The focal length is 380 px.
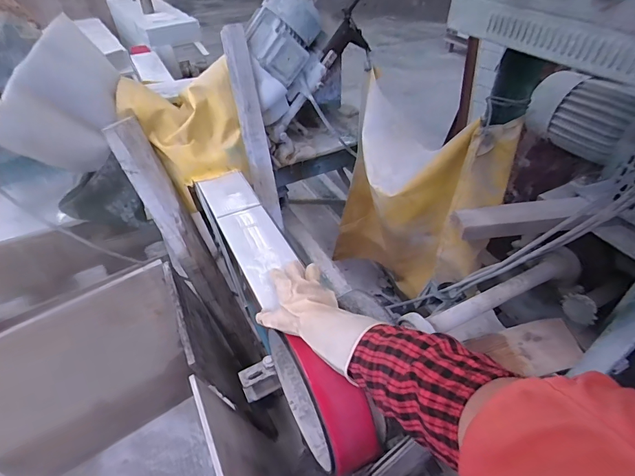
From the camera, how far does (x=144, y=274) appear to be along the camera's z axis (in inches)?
37.20

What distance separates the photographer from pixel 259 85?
963 mm

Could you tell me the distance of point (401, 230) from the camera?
1.106 metres

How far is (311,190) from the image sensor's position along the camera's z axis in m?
2.119

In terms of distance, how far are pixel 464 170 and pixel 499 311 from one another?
497 millimetres

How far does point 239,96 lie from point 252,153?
0.458 ft

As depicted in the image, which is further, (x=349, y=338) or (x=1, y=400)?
(x=1, y=400)

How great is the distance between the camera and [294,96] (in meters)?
1.028

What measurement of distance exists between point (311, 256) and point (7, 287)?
1.248 m

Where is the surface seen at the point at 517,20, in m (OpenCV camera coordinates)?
(0.242, -0.264, 0.465)

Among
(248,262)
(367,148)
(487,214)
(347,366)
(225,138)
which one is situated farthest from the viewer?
(367,148)

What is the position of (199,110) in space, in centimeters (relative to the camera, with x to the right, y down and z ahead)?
(-28.3, -30.7, 92.4)

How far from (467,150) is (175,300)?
2.299 ft

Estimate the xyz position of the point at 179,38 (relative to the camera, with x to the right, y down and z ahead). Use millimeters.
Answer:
(-765, -1102, 2125)

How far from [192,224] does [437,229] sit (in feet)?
2.119

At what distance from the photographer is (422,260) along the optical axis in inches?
44.95

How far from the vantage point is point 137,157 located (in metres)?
0.858

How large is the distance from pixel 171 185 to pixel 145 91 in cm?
22.7

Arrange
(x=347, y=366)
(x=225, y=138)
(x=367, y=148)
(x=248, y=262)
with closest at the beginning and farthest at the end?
(x=347, y=366)
(x=248, y=262)
(x=225, y=138)
(x=367, y=148)

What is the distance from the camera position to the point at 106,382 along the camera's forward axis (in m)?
1.018

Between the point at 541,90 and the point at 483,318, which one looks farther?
the point at 483,318

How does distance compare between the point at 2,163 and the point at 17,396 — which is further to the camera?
the point at 2,163

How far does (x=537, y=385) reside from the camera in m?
0.239
